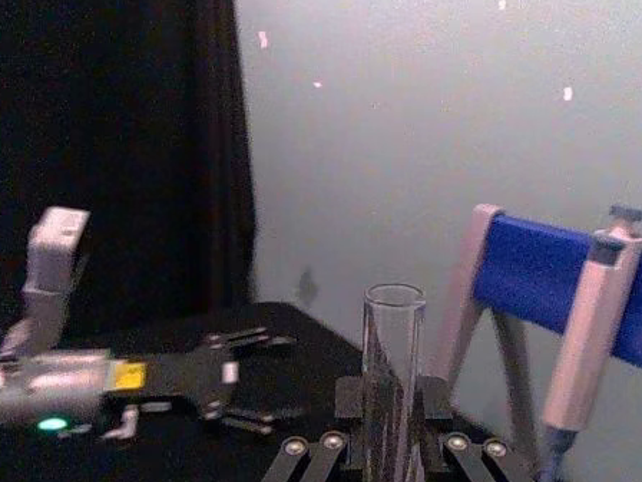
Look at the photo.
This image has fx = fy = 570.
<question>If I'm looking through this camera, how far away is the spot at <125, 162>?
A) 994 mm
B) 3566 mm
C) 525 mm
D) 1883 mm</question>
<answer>A</answer>
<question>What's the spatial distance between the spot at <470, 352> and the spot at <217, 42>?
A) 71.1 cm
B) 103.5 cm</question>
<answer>A</answer>
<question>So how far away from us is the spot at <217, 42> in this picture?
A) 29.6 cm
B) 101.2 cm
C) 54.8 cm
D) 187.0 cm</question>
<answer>B</answer>
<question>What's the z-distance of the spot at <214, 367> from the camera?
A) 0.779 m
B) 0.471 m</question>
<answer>B</answer>
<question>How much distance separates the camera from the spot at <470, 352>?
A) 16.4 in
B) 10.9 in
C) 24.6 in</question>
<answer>C</answer>
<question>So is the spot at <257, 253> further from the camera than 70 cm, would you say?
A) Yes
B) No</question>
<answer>A</answer>
